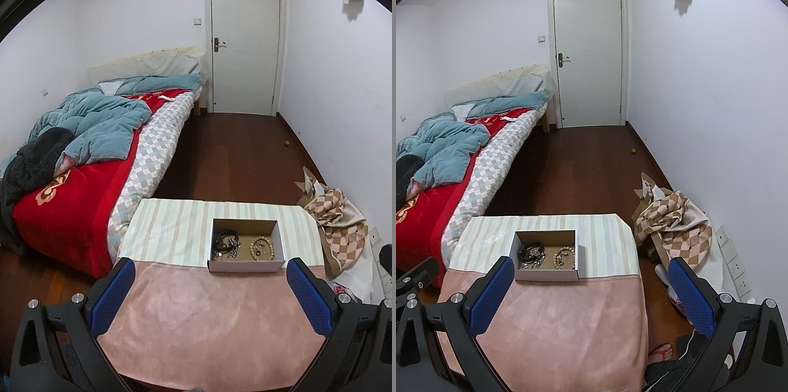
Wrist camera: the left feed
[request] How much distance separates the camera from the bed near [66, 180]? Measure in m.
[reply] 0.671 m
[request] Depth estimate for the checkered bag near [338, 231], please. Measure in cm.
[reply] 71.5 cm
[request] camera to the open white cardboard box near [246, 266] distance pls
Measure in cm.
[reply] 38.8 cm
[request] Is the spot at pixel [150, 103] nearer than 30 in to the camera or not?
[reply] nope
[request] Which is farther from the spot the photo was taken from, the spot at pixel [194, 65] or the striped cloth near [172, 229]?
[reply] the spot at pixel [194, 65]
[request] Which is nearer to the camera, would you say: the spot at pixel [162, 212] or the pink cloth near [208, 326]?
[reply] the pink cloth near [208, 326]
